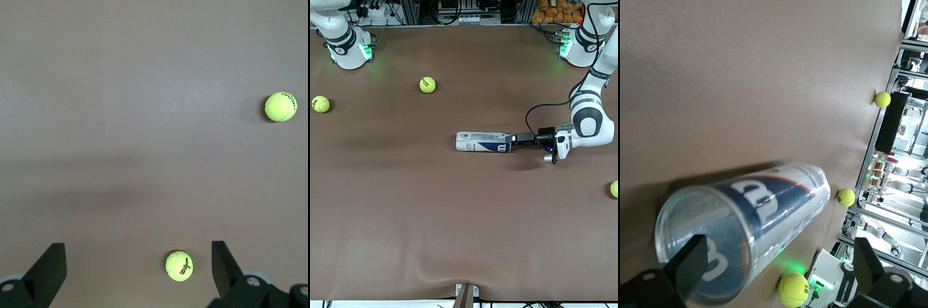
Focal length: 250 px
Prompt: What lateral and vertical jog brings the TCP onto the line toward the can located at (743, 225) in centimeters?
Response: left by 2.3, up by 2.0

